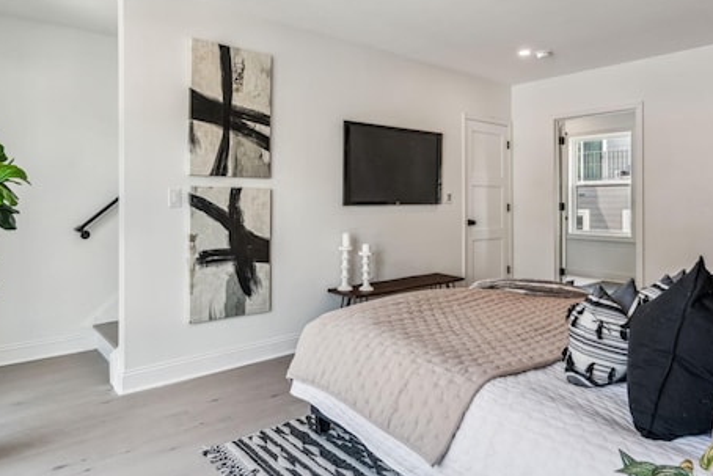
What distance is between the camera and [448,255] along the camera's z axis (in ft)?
15.7

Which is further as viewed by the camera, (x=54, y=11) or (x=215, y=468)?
(x=54, y=11)

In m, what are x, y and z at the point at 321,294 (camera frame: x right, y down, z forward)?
(-0.29, 0.45, 3.83)

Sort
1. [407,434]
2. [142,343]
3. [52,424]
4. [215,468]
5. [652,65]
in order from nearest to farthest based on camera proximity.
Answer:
[407,434], [215,468], [52,424], [142,343], [652,65]

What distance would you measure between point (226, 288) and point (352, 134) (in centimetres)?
162

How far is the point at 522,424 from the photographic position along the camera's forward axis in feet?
4.63

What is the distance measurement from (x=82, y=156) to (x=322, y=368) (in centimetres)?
276

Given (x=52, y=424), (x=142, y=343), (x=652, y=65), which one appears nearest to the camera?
(x=52, y=424)

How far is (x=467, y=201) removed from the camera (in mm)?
4965

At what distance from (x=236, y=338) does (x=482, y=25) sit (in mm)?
2946

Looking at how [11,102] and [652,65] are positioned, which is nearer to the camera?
[11,102]

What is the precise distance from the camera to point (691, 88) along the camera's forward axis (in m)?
4.17

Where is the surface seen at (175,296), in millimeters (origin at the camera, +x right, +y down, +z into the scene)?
(-1187, 375, 3075)

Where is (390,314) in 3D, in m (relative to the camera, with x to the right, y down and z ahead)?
(0.16, 0.37, 2.29)

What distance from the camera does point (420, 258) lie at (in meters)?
4.56

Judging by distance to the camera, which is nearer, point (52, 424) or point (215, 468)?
point (215, 468)

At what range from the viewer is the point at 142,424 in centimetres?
249

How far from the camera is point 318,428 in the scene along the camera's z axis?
2373 mm

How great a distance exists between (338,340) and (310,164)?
1.90 meters

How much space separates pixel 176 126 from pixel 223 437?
1.89 metres

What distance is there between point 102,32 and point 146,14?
105 centimetres

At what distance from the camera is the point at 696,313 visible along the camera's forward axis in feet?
4.11

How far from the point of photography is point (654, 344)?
1304mm
